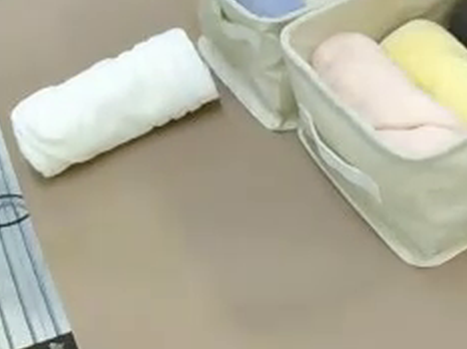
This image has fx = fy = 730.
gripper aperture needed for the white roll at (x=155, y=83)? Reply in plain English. About 85 millimeters, judging by the image.
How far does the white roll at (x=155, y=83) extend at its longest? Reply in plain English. Looks like 212 millimeters.
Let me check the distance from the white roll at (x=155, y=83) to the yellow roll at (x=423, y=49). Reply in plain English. Looks like 275 millimeters.
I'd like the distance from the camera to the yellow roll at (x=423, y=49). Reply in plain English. 665 millimeters.
